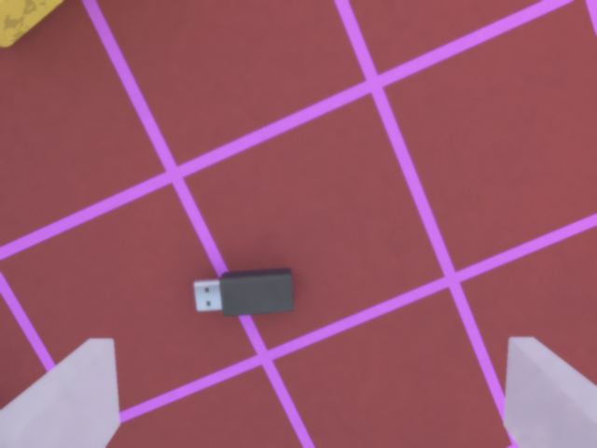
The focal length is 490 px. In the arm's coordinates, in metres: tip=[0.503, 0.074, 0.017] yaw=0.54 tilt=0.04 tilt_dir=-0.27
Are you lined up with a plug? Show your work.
Plug: at (247, 292)
Spot straight below the gripper: (307, 332)
Offset right in the picture: about -0.015 m
Offset up in the picture: about 0.014 m
Picture right, in the arm's axes = (cos(yaw), sin(yaw)) = (cos(0.54), sin(0.54)) = (0.858, 0.514)
Picture up, in the arm's axes = (-sin(yaw), cos(yaw)) = (-0.514, 0.858)
Move = offset right * picture right + offset up * picture up = -0.015 * (0.858, 0.514) + 0.014 * (-0.514, 0.858) = (-0.020, 0.004) m
Target = tip + move = (0.503, 0.074) + (-0.020, 0.004) = (0.483, 0.078) m
Length of the move = sqrt((-0.020)^2 + 0.004^2) = 0.02040 m
Lined up (within 0.02 m)? 0.02040 >= 0.02, so no
